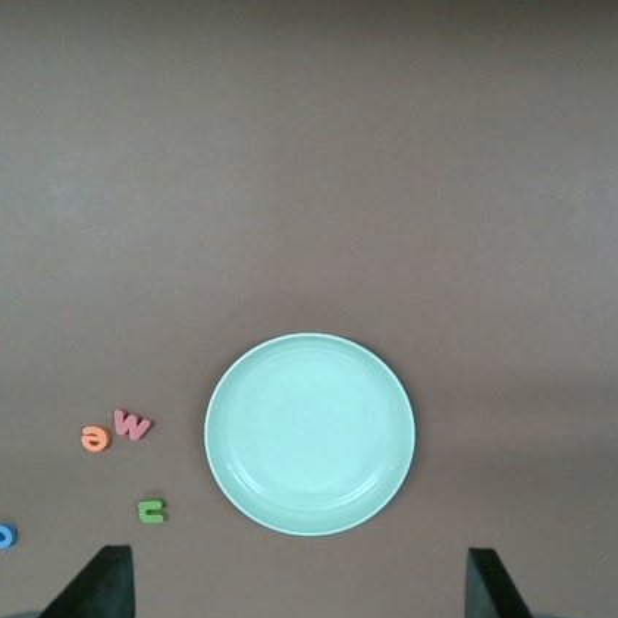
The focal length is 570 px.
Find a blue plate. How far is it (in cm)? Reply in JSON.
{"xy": [311, 417], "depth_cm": 55.7}
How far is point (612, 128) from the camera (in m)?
0.523
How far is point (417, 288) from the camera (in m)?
0.544
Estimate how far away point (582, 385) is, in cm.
55.8
